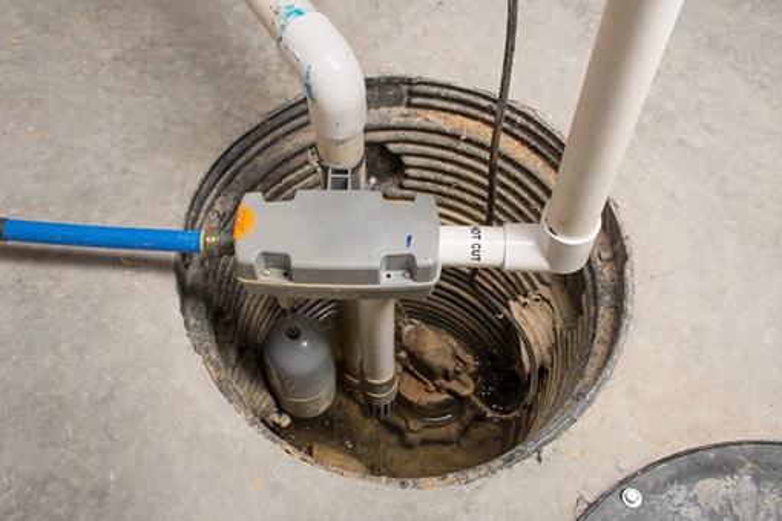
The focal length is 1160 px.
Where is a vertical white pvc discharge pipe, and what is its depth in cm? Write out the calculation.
Pixel: (377, 354)
Edges: (376, 299), (381, 417)
Apparent size = √((381 - 376)² + (417 - 299)²) = 118 px
Real size ≈ 13.6 cm
Distance from the camera = focal length × real size / apparent size = 1160 × 13.6 / 118 = 133.7 cm
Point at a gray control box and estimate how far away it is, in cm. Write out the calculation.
Pixel: (338, 245)
Edges: (235, 244), (437, 247)
Apparent size = √((437 - 235)² + (247 - 244)²) = 202 px
Real size ≈ 18.3 cm
Distance from the camera = focal length × real size / apparent size = 1160 × 18.3 / 202 = 105.1 cm
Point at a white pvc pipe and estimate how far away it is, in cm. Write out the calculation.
Pixel: (492, 247)
Edges: (440, 244), (538, 250)
Apparent size = √((538 - 440)² + (250 - 244)²) = 98 px
Real size ≈ 9.2 cm
Distance from the camera = focal length × real size / apparent size = 1160 × 9.2 / 98 = 108.9 cm
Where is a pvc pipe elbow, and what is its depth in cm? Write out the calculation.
Pixel: (325, 75)
Edges: (301, 16), (351, 137)
Apparent size = √((351 - 301)² + (137 - 16)²) = 131 px
Real size ≈ 12.2 cm
Distance from the camera = focal length × real size / apparent size = 1160 × 12.2 / 131 = 108.0 cm
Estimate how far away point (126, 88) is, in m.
1.277
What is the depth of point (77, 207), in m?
1.184
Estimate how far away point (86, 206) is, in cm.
118.5
